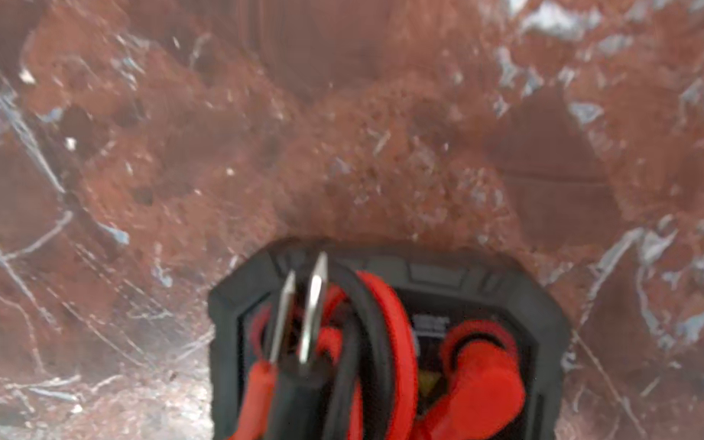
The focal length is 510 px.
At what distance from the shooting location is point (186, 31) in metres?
0.12

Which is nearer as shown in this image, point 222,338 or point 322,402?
point 322,402

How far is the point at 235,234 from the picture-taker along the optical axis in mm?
121

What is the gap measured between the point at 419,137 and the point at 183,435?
0.295ft

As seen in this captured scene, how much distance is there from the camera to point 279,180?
0.387 ft

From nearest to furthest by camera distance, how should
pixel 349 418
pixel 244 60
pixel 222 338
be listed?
pixel 349 418, pixel 222 338, pixel 244 60

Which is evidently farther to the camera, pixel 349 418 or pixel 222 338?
pixel 222 338

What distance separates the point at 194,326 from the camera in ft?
0.41

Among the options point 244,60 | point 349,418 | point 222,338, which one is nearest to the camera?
point 349,418

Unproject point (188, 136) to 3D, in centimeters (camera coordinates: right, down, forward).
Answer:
(-3.5, -1.6, 12.0)

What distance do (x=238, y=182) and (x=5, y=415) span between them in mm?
88

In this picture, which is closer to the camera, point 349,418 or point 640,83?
point 349,418

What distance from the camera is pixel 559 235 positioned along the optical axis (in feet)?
0.35

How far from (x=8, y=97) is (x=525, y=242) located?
119 mm

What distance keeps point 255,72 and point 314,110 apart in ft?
0.05

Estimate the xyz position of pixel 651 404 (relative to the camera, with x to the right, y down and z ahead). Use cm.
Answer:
(6.8, 3.9, 10.8)

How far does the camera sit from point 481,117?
10.9cm

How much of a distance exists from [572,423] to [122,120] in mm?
120

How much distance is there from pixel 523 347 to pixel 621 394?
44mm

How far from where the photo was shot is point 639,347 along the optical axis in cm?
10.7

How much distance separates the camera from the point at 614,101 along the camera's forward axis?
4.10 inches

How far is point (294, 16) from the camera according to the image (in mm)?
114

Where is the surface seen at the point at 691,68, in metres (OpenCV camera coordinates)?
(0.067, -0.027, 0.101)
